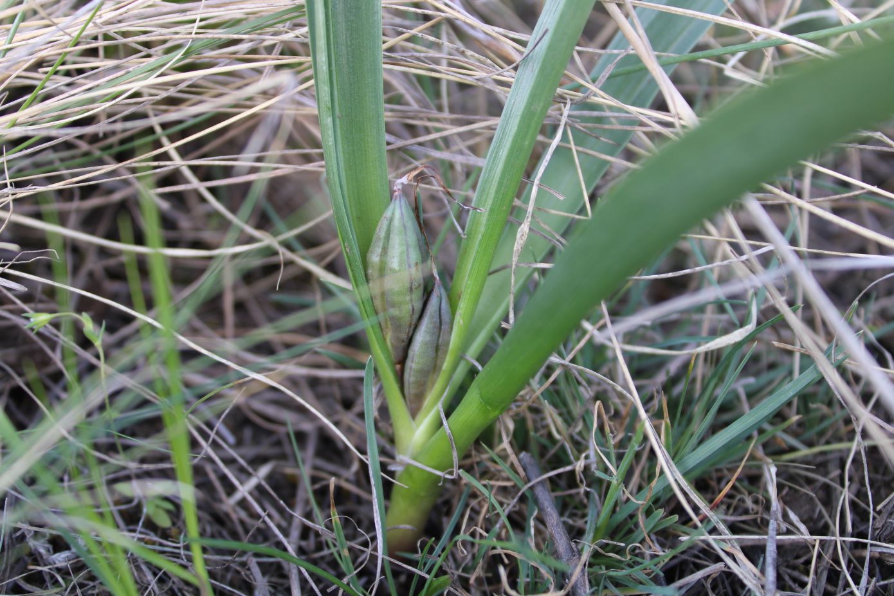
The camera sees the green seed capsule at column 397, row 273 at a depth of one hundred fifteen millimetres.
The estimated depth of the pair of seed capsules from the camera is one hundred seventeen millimetres.
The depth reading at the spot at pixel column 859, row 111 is seventy-two millimetres.
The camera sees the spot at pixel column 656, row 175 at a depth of seventy-eight millimetres.
